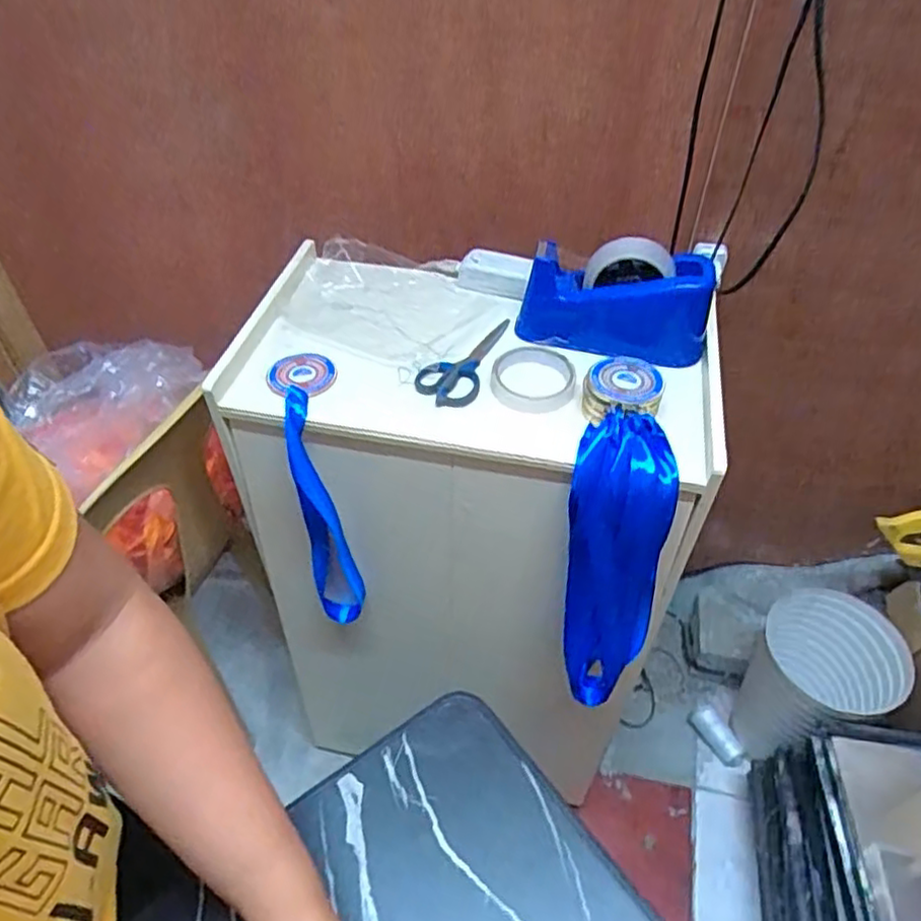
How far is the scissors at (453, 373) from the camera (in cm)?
76.8
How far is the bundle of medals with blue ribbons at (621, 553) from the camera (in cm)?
75.2
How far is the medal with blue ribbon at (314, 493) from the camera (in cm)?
83.0
